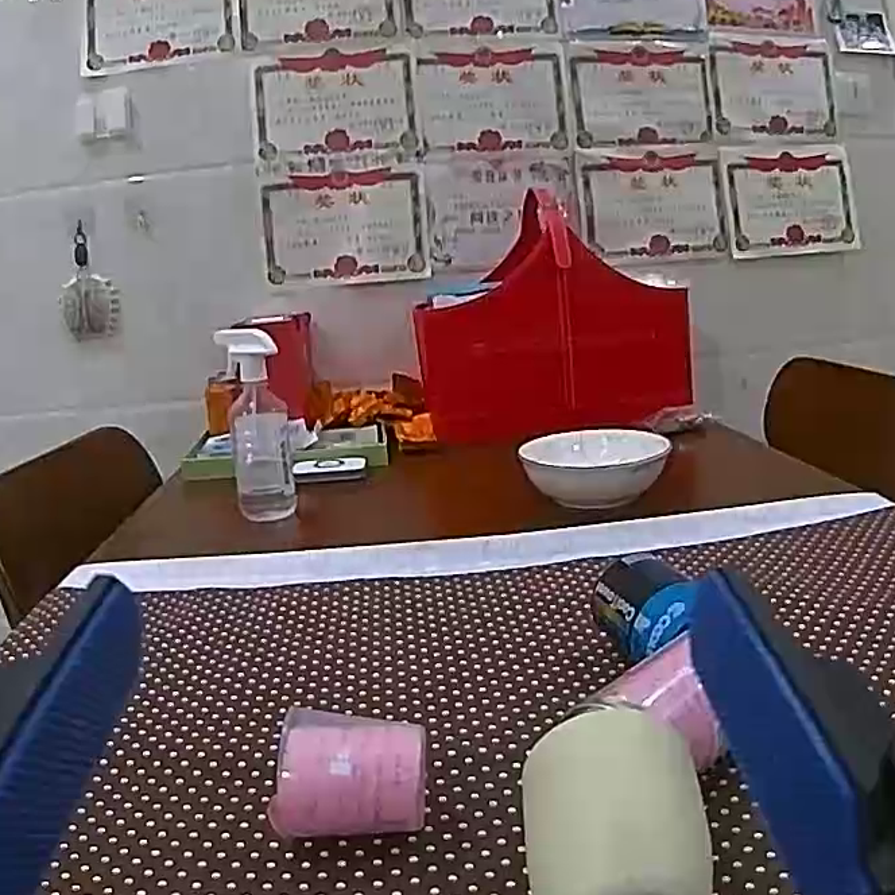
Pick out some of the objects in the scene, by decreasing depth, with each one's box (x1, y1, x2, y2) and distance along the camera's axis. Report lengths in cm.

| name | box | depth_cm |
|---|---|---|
| red gift basket | [414, 189, 693, 442] | 122.2 |
| clear spray bottle | [214, 329, 297, 523] | 93.4 |
| white bowl | [518, 429, 671, 508] | 84.1 |
| blue black can | [592, 555, 697, 666] | 49.2 |
| pink cup | [593, 635, 725, 772] | 37.4 |
| pink cup | [270, 709, 425, 838] | 35.2 |

